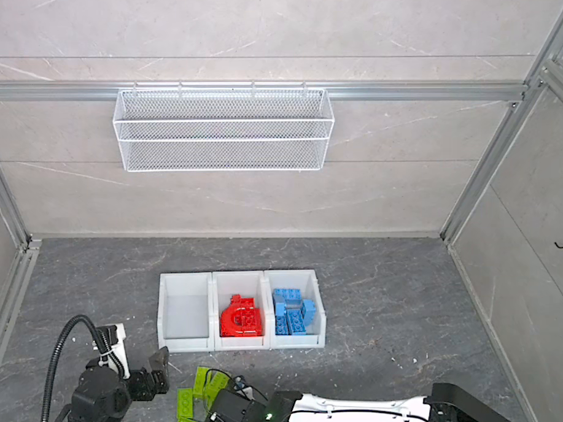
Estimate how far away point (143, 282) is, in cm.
113.4
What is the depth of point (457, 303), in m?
1.094
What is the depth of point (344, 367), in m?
0.985
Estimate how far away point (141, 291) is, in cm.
111.5
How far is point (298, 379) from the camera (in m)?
0.965
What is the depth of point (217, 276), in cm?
104.6
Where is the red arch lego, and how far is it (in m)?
(240, 317), 1.015 m
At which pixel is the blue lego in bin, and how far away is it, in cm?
(282, 324), 102.1 cm
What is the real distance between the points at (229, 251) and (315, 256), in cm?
23.1
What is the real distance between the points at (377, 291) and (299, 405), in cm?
60.9
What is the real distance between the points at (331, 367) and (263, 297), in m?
0.213
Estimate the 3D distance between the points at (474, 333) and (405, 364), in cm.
20.5
